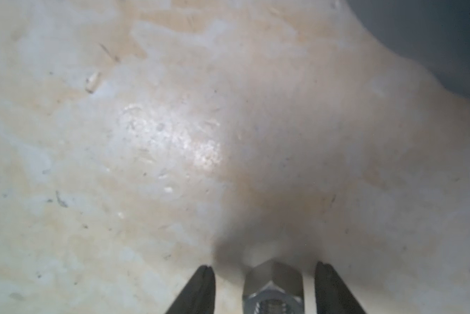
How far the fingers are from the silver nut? Around 0.3 inches, I'd say.
